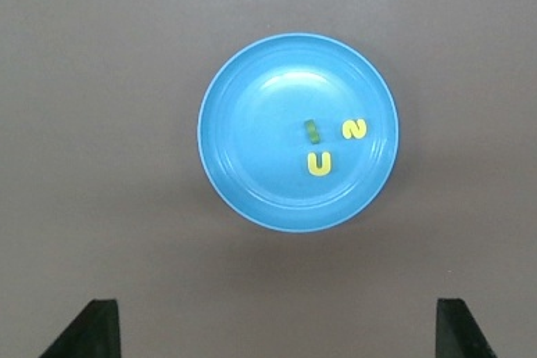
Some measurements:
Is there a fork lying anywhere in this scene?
No, there isn't.
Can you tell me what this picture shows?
A round blue plate holding two yellow letter shapes and a small green piece sits on a plain grey-brown surface, with two dark gripper fingers at the bottom corners.
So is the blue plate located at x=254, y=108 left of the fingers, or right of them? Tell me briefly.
Left, I think.
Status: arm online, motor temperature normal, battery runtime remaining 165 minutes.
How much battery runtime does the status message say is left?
The status message says 165 minutes of battery runtime remain.
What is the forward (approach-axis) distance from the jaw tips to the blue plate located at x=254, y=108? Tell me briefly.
Something like 38 cm.
